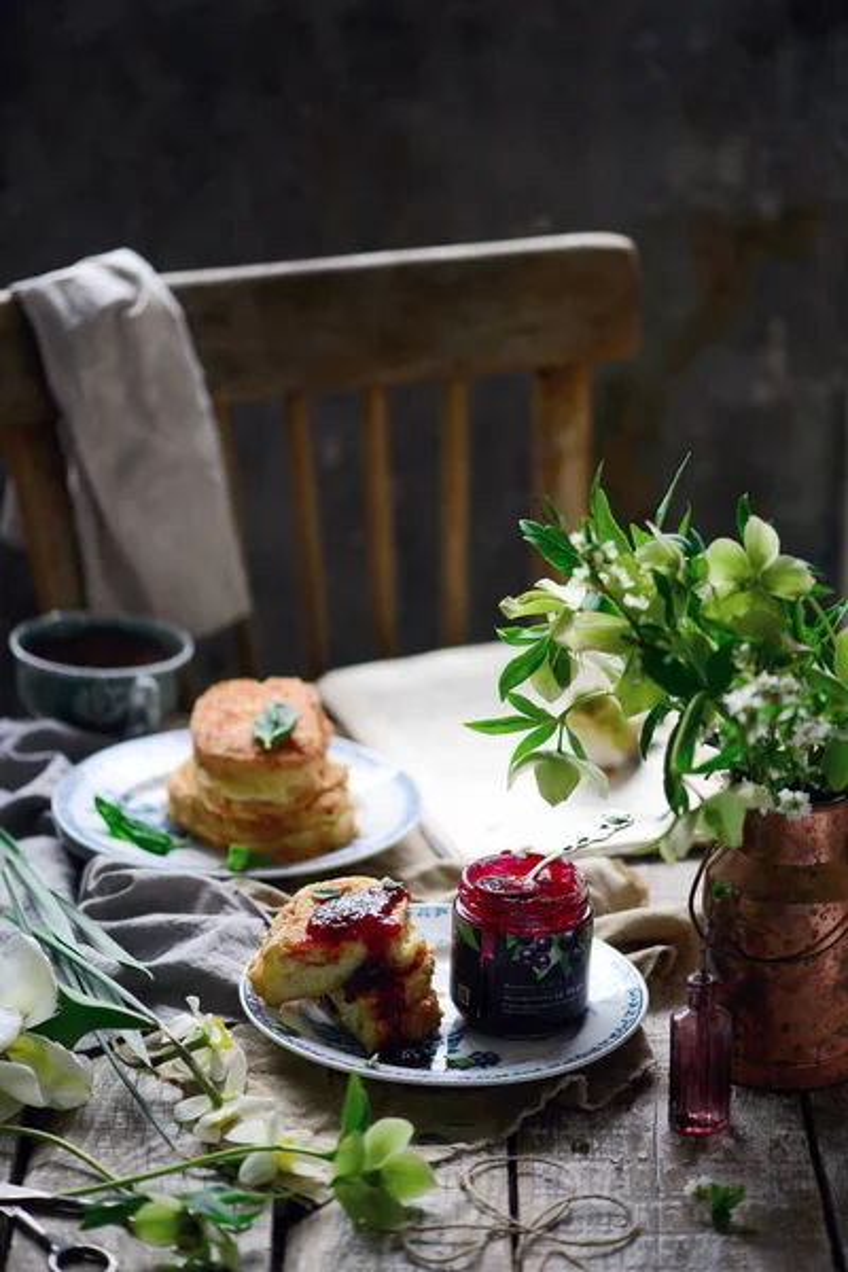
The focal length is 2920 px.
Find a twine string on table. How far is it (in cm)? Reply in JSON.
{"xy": [520, 1228], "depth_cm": 124.4}
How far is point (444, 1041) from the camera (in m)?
1.352
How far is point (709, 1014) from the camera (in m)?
1.303
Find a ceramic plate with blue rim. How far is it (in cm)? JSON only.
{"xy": [458, 1037], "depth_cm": 135.6}
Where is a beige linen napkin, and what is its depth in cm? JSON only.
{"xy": [478, 1107], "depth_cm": 132.7}
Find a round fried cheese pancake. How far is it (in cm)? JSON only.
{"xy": [268, 827], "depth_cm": 155.8}
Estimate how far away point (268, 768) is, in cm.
154.4
